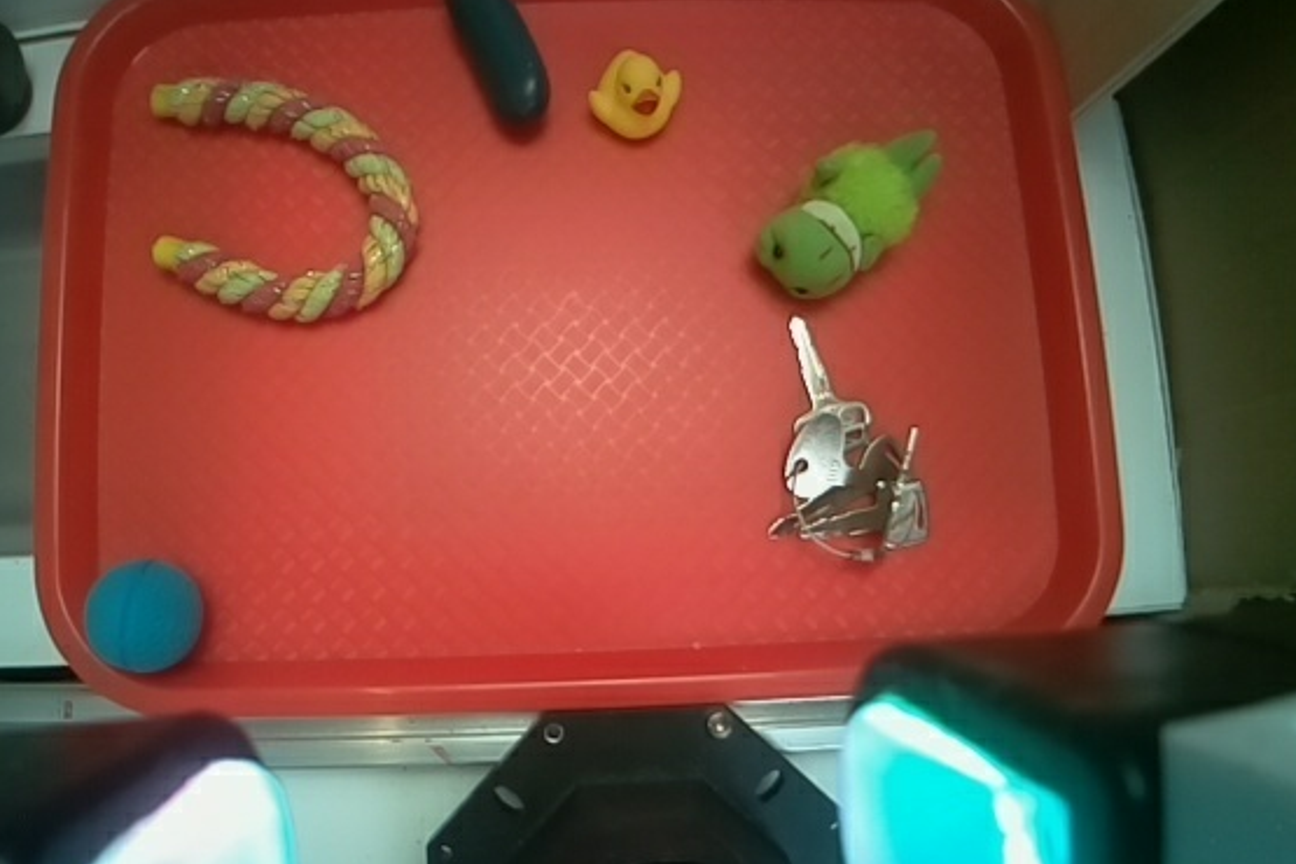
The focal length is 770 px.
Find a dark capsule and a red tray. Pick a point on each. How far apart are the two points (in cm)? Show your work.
Dark capsule: pixel (496, 47), depth ≈ 29.2 cm
Red tray: pixel (568, 615), depth ≈ 29.6 cm
Offset across the image ≈ 22.1 cm
Depth offset = 29.6 - 29.2 = 0.4 cm
Straight-line distance = √(offset across the image² + depth offset²) = √(22.1² + 0.4²) = 22.1 cm
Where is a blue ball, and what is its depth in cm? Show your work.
Position in the image: (145, 615)
Edges: (85, 617), (201, 617)
Size in the image = 201 - 85 = 116 px
Actual size ≈ 4.2 cm
Depth = focal length × actual size / size in the image = 770 × 4.2 / 116 = 27.9 cm
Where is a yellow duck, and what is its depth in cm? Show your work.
Position in the image: (636, 96)
Edges: (615, 132), (654, 60)
Size in the image = √((654 - 615)² + (132 - 60)²) = 82 px
Actual size ≈ 3.0 cm
Depth = focal length × actual size / size in the image = 770 × 3.0 / 82 = 28.2 cm
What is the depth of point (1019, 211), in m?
0.311
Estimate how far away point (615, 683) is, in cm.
28.2
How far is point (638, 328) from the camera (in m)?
0.304
